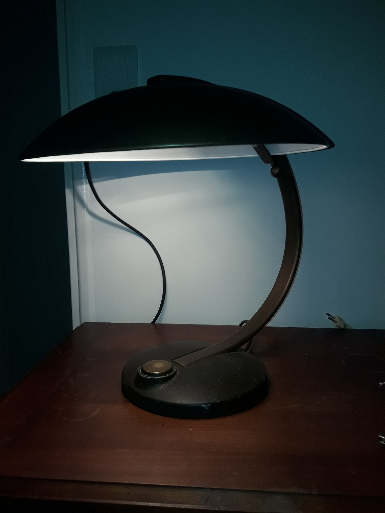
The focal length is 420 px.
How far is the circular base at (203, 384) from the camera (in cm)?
59.2
